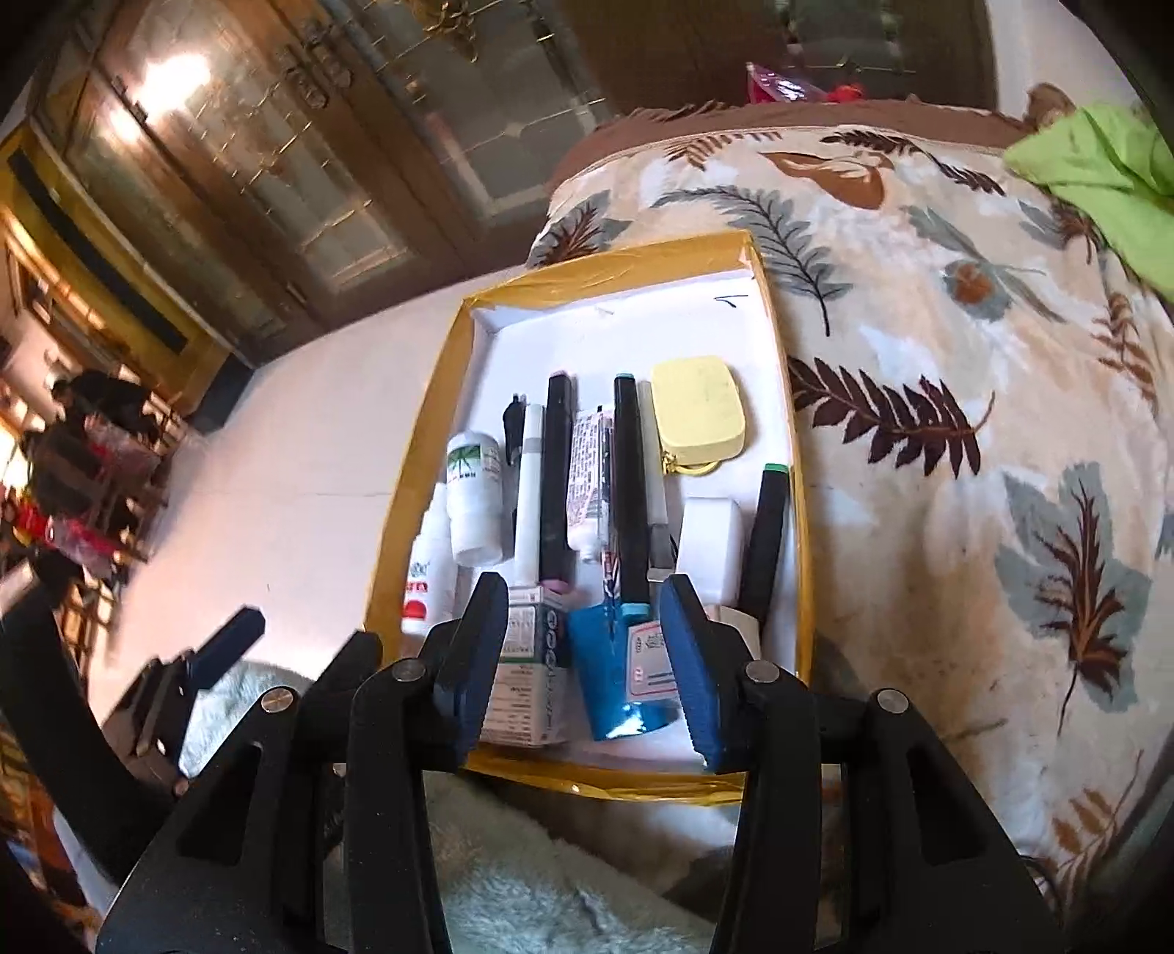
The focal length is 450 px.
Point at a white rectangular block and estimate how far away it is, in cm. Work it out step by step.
Location: (708, 536)
Endpoints: (678, 548), (742, 554)
Apparent size = √((742 − 678)² + (554 − 548)²) = 64 px
Real size ≈ 2.7 cm
Distance = focal length × real size / apparent size = 450 × 2.7 / 64 = 19.0 cm
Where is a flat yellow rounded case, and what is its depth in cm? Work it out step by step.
Location: (697, 414)
Endpoints: (655, 422), (744, 409)
Apparent size = √((744 − 655)² + (422 − 409)²) = 90 px
Real size ≈ 4.7 cm
Distance = focal length × real size / apparent size = 450 × 4.7 / 90 = 23.5 cm
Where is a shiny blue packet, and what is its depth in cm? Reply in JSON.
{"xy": [605, 660], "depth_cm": 19.2}
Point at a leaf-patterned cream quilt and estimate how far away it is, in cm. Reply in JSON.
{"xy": [954, 440], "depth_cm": 18.2}
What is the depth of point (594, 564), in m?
0.235
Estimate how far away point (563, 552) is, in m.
0.235
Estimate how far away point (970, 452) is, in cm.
17.6
